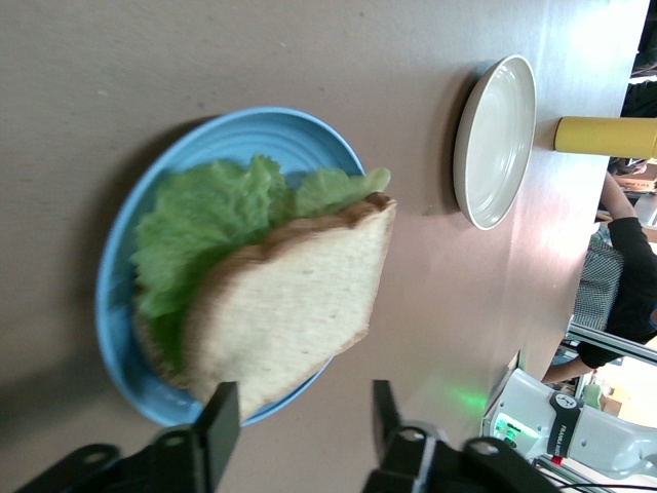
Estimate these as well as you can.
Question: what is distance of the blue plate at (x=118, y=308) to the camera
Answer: Its depth is about 19.5 cm.

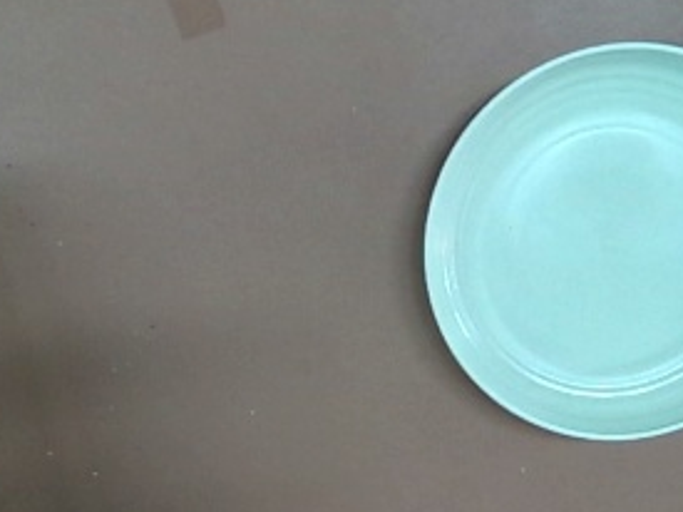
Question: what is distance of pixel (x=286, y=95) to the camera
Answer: Its depth is about 49.9 cm.

